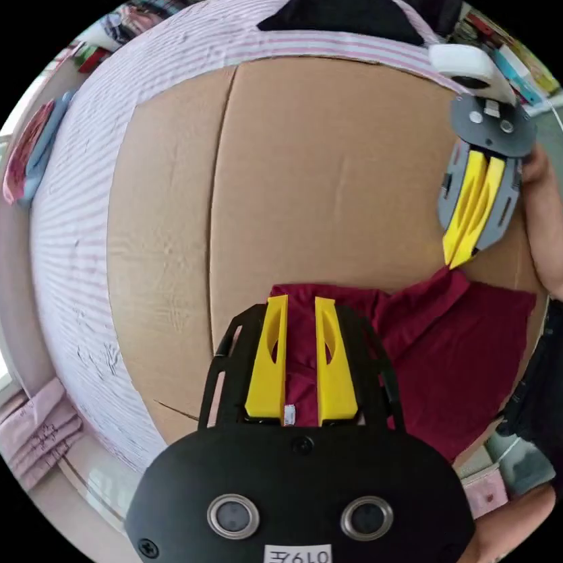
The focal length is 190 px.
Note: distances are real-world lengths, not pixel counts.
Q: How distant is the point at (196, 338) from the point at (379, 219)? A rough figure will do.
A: 0.57 m
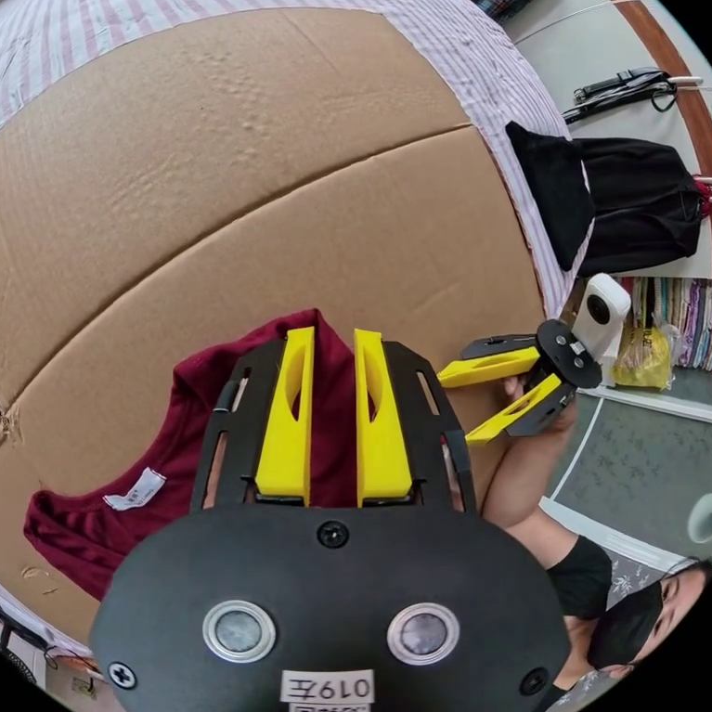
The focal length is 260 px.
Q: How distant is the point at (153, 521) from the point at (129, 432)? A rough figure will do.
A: 0.17 m
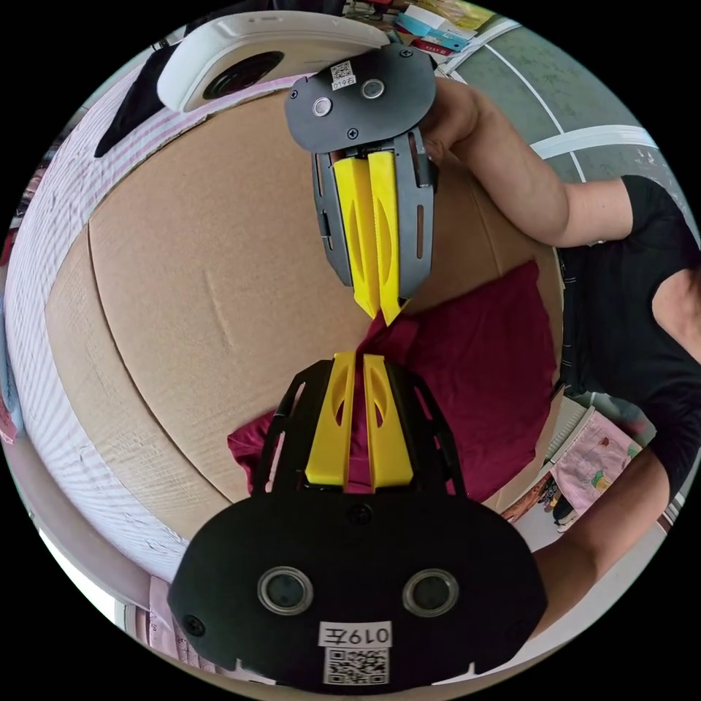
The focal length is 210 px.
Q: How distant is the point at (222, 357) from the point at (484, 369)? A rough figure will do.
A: 0.58 m
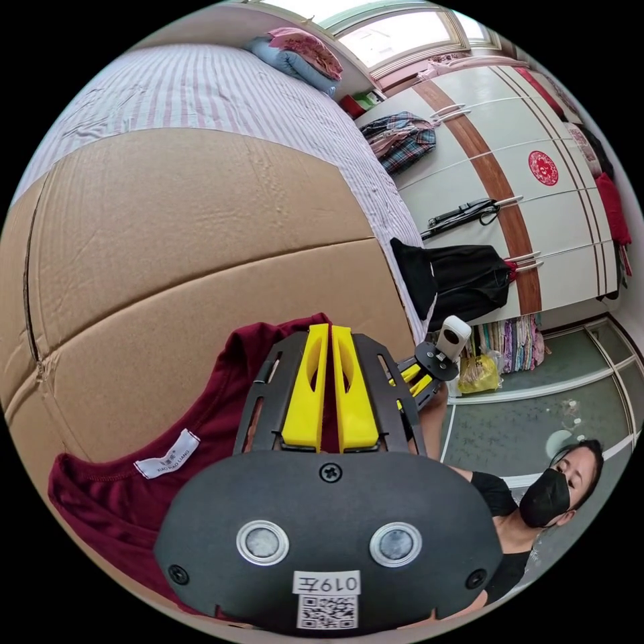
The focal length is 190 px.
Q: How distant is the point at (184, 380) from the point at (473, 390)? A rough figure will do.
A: 4.03 m
